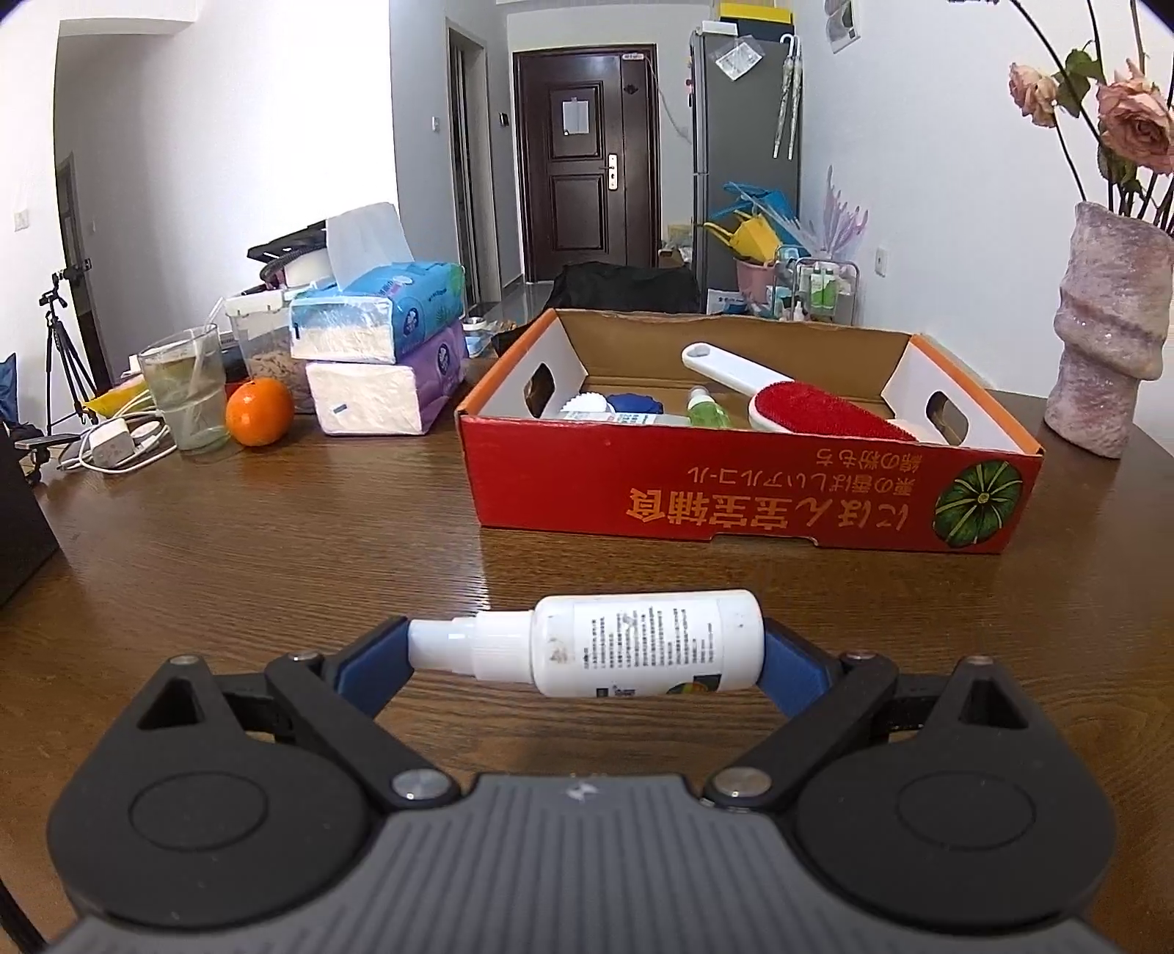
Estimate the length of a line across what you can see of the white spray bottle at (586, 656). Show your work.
Physical size: about 2.7 cm
Opposite edges: (584, 595), (588, 698)
Size in pixels = sqrt((588 - 584)^2 + (698 - 595)^2) = 103 px
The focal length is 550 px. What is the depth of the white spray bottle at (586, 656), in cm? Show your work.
Distance from the camera = focal length * physical size / size in pixels = 550 * 2.7 / 103 = 14.4 cm
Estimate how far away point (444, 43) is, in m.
2.43
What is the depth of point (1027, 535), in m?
0.28
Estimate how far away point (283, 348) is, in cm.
44.0
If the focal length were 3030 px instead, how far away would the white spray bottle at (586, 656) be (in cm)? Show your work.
Distance from the camera = focal length * physical size / size in pixels = 3030 * 2.7 / 103 = 79.4 cm
